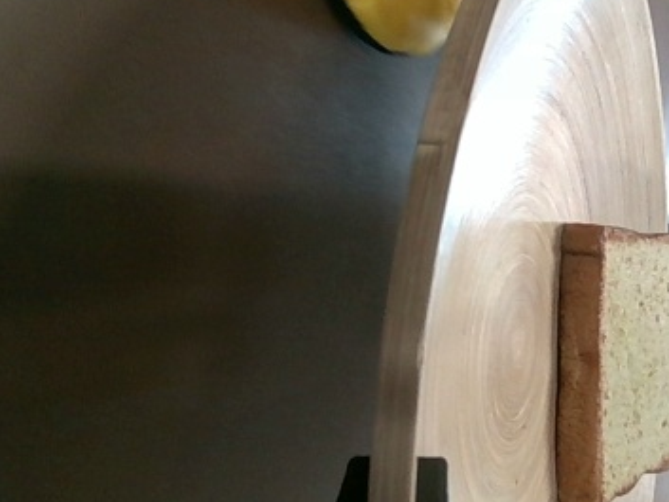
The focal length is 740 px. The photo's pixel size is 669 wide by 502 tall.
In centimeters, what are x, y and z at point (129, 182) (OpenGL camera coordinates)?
(-5.0, 1.7, -19.2)

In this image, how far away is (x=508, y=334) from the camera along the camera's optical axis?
23.9 centimetres

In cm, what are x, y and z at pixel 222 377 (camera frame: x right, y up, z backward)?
(-3.3, -3.8, -23.0)

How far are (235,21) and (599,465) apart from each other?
202mm

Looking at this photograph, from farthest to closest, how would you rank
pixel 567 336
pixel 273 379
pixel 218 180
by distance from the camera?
pixel 567 336, pixel 273 379, pixel 218 180

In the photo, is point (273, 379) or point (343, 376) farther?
point (343, 376)

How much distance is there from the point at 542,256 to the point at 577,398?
0.058 meters

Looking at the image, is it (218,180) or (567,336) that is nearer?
(218,180)

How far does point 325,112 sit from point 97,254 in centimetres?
9.7

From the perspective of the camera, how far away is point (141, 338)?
0.665 feet

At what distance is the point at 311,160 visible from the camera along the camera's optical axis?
0.250m

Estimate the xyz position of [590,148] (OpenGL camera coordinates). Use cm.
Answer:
(10.1, 4.1, -28.0)

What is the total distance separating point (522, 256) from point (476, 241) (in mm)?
36

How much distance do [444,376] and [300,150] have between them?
0.294ft

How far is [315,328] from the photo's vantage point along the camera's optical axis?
26.7cm

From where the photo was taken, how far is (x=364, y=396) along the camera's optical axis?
300 millimetres

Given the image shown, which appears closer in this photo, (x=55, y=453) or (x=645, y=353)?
(x=55, y=453)

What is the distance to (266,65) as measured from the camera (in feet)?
0.738

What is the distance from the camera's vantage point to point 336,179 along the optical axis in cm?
26.3

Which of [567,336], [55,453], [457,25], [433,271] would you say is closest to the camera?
[433,271]

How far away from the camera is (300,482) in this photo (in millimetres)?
272

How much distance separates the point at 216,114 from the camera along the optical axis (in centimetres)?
21.2

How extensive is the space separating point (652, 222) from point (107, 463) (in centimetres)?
26.2
